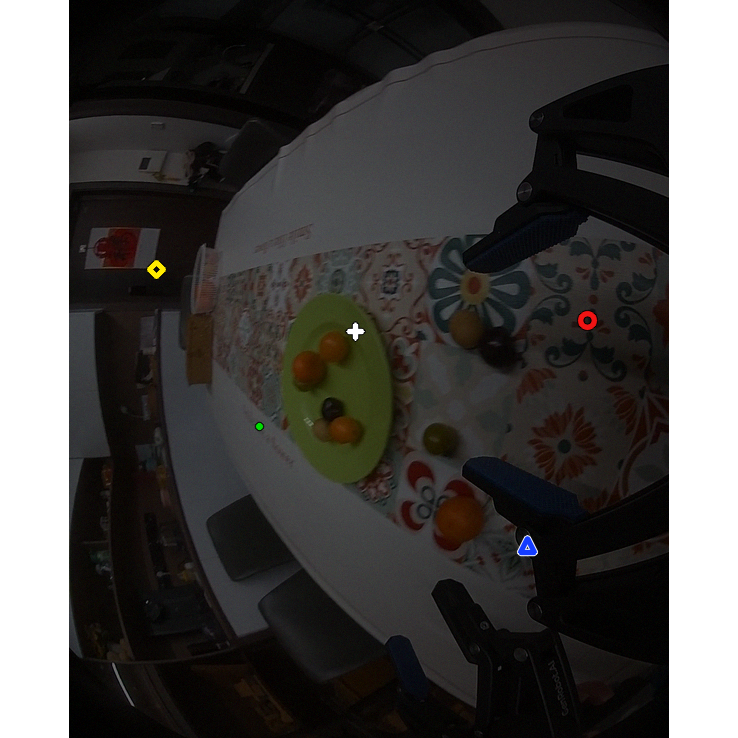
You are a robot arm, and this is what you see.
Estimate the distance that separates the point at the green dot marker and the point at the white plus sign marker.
38.9 centimeters
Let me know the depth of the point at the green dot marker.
54.7 centimeters
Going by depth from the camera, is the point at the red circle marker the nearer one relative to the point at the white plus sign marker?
yes
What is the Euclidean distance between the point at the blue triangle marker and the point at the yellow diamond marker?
253.9 centimeters
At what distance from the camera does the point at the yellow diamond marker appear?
160.4 centimeters
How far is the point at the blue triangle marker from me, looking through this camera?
6.5 centimeters
